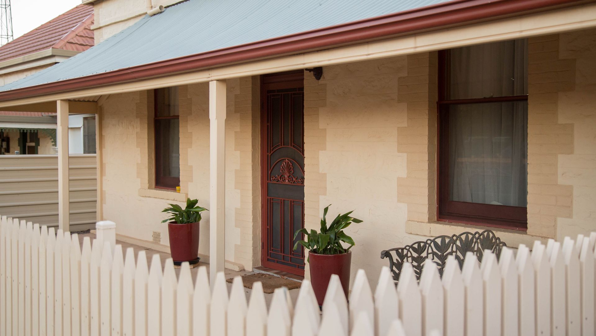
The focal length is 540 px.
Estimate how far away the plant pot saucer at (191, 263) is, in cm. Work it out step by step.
Endpoints: (174, 266), (199, 261)
Real span ≈ 37.1 cm
Apparent span = √((199 − 174)² + (266 − 261)²) = 25 px
Distance from the camera = focal length × real span ÷ apparent span = 540 × 37.1 ÷ 25 = 801.4 cm
